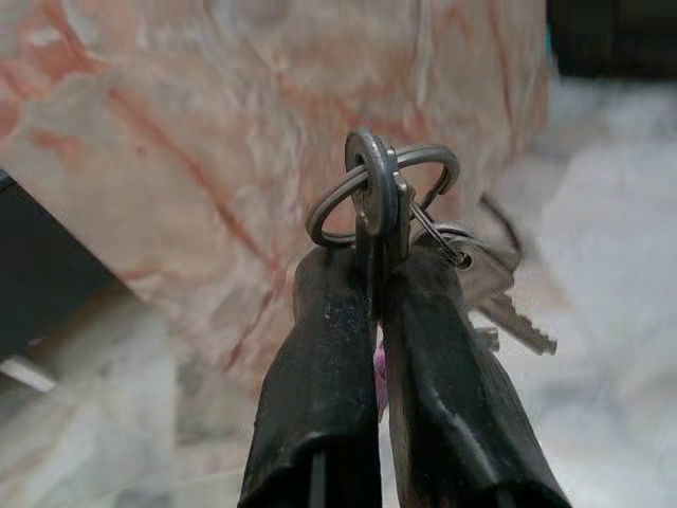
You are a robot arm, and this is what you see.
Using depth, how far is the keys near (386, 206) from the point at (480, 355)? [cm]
The actual distance between the keys near (386, 206) and the point at (480, 355) is close to 3.0 centimetres.

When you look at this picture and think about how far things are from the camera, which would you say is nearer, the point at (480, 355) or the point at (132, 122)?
Measured from the camera, the closer of the point at (480, 355) and the point at (132, 122) is the point at (480, 355).

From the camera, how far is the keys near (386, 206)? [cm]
The keys near (386, 206) lies at roughly 7.7 centimetres from the camera.

